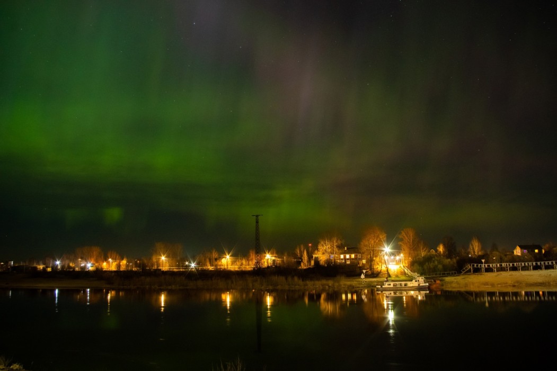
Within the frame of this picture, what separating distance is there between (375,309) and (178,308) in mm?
24270

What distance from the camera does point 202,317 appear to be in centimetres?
4941

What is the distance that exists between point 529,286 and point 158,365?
199ft

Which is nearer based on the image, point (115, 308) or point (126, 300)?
point (115, 308)

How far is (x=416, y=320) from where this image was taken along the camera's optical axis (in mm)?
42719

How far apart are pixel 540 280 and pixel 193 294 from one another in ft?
177

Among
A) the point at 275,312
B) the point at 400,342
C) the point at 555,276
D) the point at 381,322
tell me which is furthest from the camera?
the point at 555,276

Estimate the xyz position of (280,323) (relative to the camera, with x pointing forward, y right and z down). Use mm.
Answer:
(43750, 148, 12870)

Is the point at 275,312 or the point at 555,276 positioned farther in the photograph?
the point at 555,276

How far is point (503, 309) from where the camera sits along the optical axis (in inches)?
1885

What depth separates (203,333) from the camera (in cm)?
3947

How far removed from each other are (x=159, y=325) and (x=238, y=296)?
29809 millimetres

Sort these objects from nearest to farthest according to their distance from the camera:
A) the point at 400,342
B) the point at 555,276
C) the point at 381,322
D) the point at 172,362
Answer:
1. the point at 172,362
2. the point at 400,342
3. the point at 381,322
4. the point at 555,276

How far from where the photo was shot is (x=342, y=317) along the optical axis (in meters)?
46.6

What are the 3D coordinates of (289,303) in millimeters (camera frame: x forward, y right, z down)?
(61250, 1450, 15395)

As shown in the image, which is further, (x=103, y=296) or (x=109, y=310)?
(x=103, y=296)

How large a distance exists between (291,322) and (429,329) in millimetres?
12560

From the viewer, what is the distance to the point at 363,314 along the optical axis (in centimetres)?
4831

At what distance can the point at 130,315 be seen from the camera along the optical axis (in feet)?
171

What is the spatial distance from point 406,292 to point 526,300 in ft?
59.5

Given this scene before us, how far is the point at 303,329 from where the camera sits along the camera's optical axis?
40.0m

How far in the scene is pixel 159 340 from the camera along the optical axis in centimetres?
3650

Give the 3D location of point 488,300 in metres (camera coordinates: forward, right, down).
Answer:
(56.69, 25.37, 13.86)
